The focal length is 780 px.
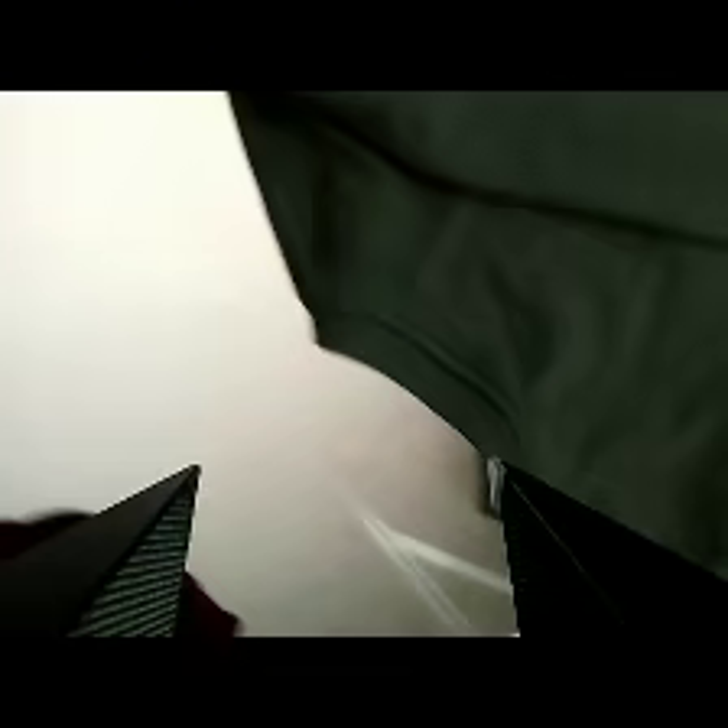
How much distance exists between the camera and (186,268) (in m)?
0.33

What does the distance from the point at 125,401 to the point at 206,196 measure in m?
0.09

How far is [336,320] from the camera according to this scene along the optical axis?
34.3cm

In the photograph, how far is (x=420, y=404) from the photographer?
0.37 meters

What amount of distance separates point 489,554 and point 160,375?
186 millimetres

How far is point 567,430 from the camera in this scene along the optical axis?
14.88 inches

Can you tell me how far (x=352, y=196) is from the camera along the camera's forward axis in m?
0.32

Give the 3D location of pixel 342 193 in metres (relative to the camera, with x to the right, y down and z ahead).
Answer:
(0.001, -0.075, 0.321)

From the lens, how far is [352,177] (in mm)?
318

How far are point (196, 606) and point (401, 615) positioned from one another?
0.333 feet

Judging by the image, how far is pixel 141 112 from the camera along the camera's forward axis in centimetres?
31.0

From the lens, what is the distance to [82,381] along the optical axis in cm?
32.2

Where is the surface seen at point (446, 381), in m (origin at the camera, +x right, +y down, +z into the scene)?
(0.049, 0.002, 0.355)

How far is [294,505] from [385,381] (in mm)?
70

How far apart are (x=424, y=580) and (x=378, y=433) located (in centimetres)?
8.2

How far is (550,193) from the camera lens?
32.3 cm

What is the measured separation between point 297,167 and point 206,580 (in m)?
0.19

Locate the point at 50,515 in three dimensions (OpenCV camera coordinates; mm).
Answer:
(-122, 58, 328)
